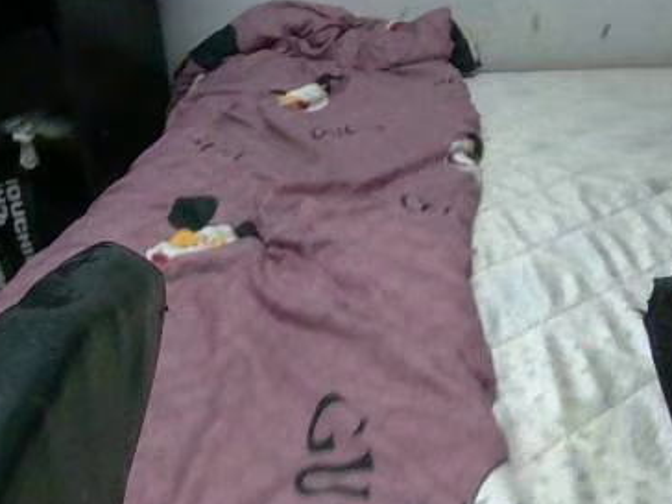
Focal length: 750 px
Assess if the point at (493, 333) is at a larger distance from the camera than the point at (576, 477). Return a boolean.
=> True
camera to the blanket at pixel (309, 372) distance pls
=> Its depth is about 47.3 cm.
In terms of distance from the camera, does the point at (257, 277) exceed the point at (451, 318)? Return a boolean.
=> True
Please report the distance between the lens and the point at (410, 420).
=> It's roughly 41.2 cm from the lens.
